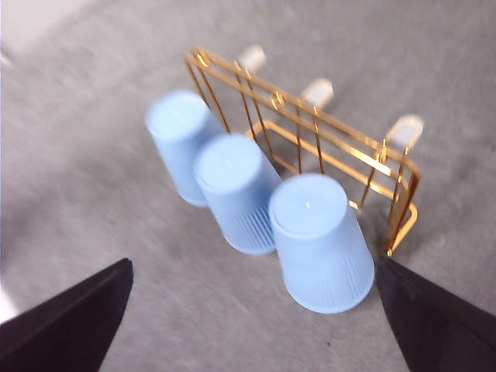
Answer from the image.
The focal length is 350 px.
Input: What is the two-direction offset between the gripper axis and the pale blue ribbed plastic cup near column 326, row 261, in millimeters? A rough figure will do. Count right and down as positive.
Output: (+52, +72)
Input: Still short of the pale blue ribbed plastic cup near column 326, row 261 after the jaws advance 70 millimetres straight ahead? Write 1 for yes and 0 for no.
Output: 1
